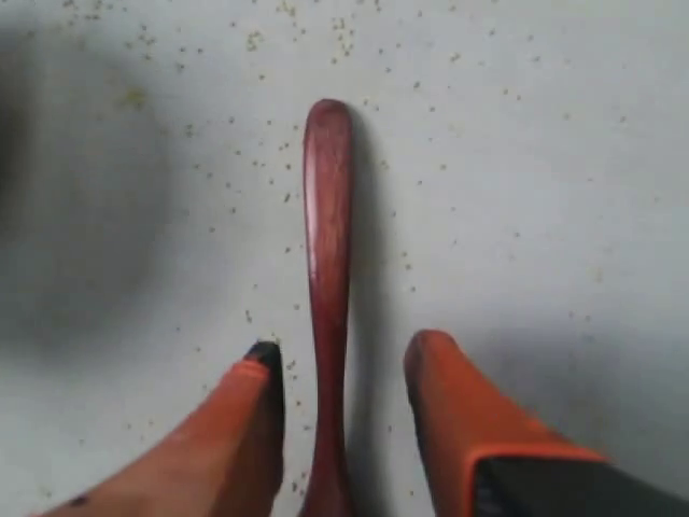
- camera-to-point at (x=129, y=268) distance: 16.9 centimetres
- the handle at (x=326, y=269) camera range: 14.9 centimetres
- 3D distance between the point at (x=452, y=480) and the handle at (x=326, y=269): 7.3 centimetres
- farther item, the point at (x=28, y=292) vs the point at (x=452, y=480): the point at (x=28, y=292)
